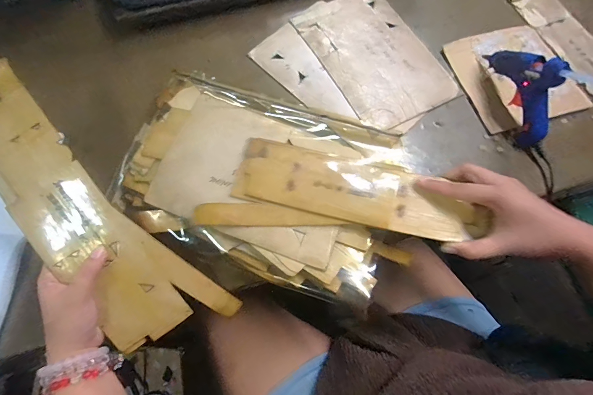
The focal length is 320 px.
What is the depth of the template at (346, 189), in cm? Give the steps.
Edge pixels: (240, 166), (490, 219)
Actual size ≈ 29.8 cm
Apparent size = √((490 − 240)² + (219 − 166)²) = 256 px
Depth = focal length × actual size ÷ apparent size = 320 × 29.8 ÷ 256 = 37.2 cm
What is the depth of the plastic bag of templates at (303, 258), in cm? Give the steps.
Edge pixels: (108, 187), (375, 267)
Actual size ≈ 34.5 cm
Apparent size = √((375 − 108)² + (267 − 187)²) = 279 px
Depth = focal length × actual size ÷ apparent size = 320 × 34.5 ÷ 279 = 39.6 cm
